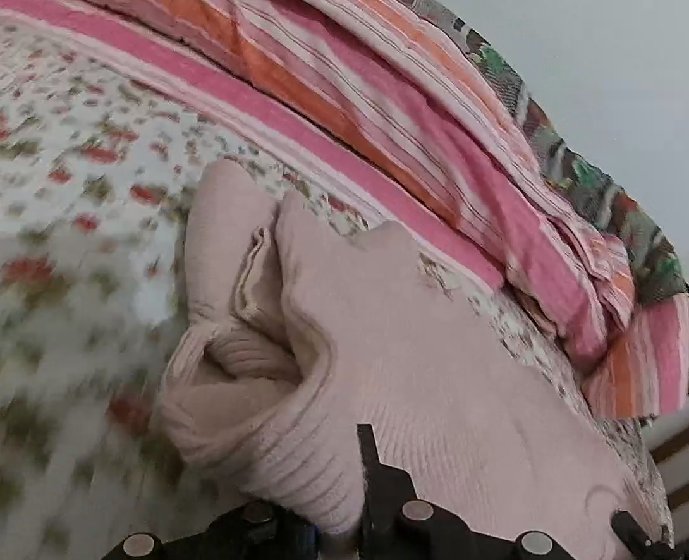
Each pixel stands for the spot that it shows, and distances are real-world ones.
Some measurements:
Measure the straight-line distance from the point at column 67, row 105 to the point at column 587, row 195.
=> Somewhere around 77.7 cm.
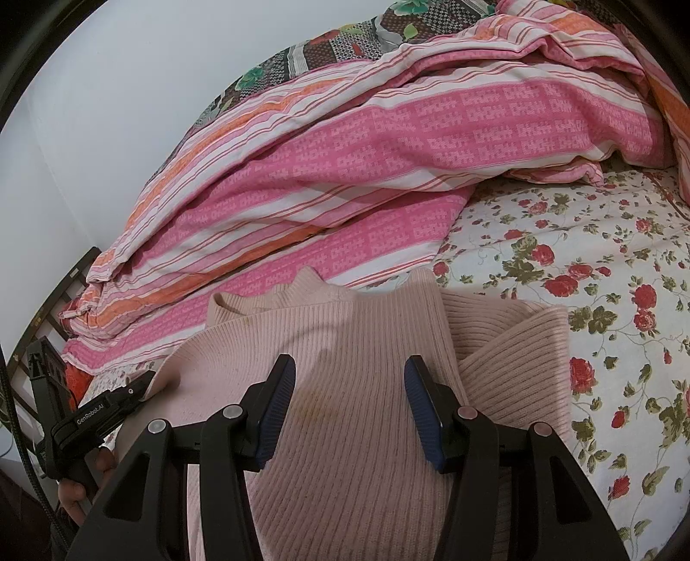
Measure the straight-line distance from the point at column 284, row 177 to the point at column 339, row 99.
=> Somewhere around 8.9 cm.
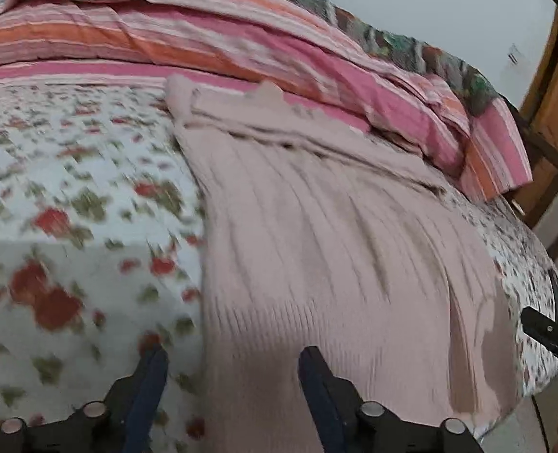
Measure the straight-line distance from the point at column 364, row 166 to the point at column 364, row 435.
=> Somewhere around 30.4 cm.
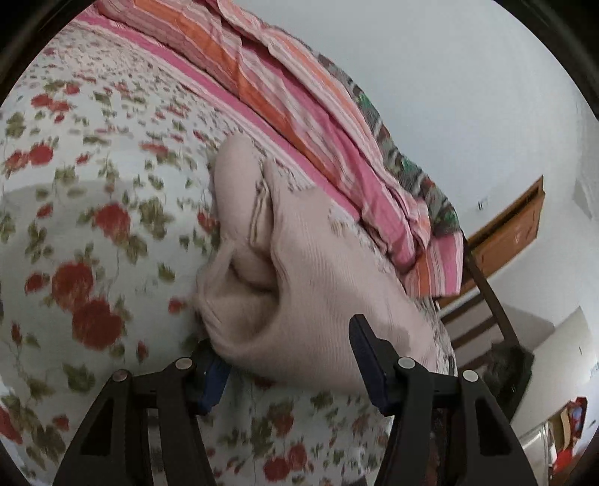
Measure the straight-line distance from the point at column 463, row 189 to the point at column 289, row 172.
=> Somewhere around 114.4 cm.
